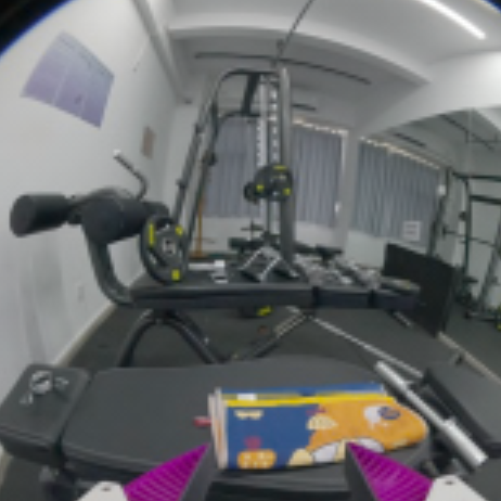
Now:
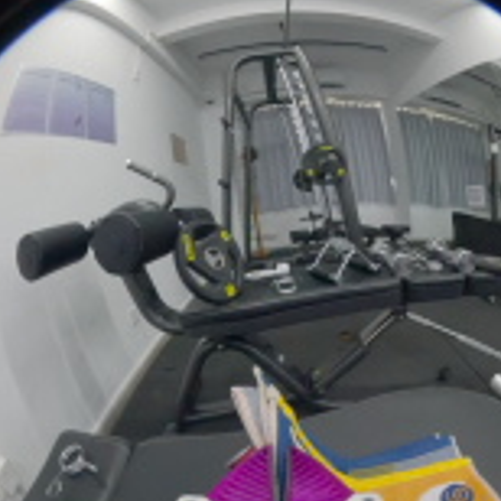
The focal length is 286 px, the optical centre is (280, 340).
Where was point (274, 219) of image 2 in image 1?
[217, 224]
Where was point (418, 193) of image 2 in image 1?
[359, 221]
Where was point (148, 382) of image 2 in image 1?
[83, 355]
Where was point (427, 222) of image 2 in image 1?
[362, 249]
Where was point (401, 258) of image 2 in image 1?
[317, 270]
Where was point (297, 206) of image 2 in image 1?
[241, 215]
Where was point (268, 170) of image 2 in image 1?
[222, 177]
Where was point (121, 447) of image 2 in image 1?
[83, 374]
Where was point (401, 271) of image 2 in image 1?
[315, 280]
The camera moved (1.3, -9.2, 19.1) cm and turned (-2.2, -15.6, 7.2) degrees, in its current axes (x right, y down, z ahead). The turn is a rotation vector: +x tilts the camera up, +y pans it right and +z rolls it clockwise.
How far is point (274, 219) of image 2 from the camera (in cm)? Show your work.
Same point in image 1: (217, 224)
Lens distortion: too large to triangulate
Depth ≈ 432.9 cm
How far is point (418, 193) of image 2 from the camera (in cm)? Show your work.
Same point in image 1: (359, 221)
Lens distortion: too large to triangulate
Depth ≈ 405.6 cm
